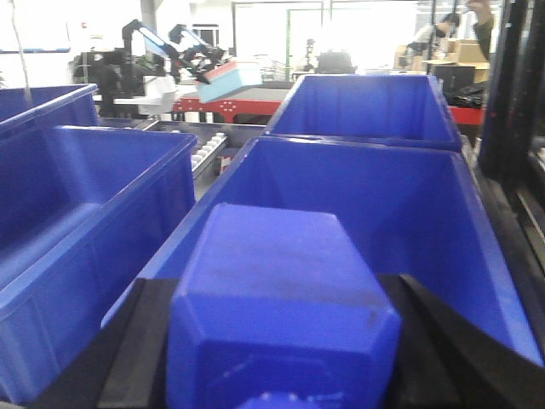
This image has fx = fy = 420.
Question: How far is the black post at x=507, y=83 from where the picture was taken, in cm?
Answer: About 84.3 centimeters.

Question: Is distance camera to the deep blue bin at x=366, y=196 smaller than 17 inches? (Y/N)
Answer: N

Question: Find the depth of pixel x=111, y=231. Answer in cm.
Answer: It's 54.0 centimeters away.

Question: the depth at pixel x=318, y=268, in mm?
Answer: About 87 millimeters from the camera.

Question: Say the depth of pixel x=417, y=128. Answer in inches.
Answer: The camera is 43.7 inches from pixel x=417, y=128.

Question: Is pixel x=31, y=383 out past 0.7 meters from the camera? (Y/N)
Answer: N

